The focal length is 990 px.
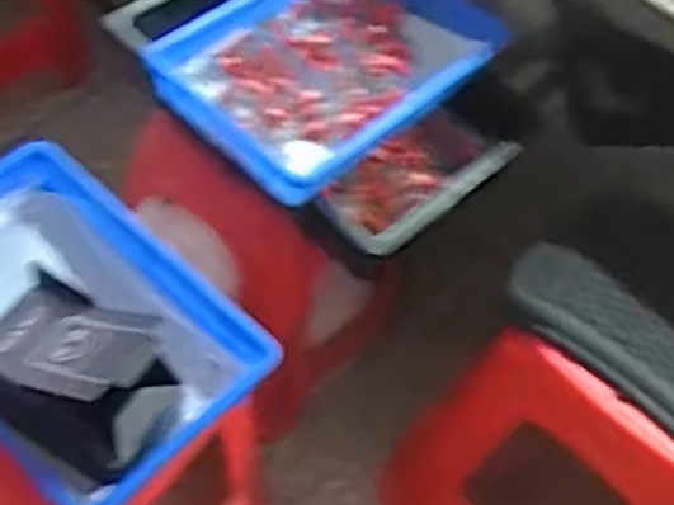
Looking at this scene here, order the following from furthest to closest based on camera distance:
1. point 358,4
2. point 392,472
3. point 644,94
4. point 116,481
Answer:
point 644,94
point 392,472
point 358,4
point 116,481

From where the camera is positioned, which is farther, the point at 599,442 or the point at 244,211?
the point at 244,211

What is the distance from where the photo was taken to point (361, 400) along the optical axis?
1441mm

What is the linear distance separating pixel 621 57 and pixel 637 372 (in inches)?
27.11

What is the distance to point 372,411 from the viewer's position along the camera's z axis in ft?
4.706

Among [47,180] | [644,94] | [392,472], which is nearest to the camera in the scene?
[47,180]

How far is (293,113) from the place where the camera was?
1.073m

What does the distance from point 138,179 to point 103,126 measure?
496 millimetres

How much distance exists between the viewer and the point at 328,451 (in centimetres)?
141.2

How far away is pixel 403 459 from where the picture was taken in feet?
4.374

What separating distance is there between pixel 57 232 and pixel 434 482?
591mm

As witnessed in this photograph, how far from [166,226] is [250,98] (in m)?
0.270

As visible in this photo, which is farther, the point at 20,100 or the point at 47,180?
the point at 20,100

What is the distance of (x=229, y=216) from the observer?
1269mm

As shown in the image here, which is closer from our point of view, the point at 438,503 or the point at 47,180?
the point at 47,180

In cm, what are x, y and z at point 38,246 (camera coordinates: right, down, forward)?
(-31.4, -0.6, 104.0)

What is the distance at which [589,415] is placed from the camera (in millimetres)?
1079

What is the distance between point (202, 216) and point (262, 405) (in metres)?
0.313

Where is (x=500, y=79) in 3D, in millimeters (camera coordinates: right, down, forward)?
(280, -297, 1693)

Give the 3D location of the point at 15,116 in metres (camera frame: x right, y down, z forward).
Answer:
(-0.544, -0.231, 1.660)

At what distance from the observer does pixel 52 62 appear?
1.577 m

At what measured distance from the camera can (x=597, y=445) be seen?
108.8 cm

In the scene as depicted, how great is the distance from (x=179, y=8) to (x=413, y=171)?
34.7 cm
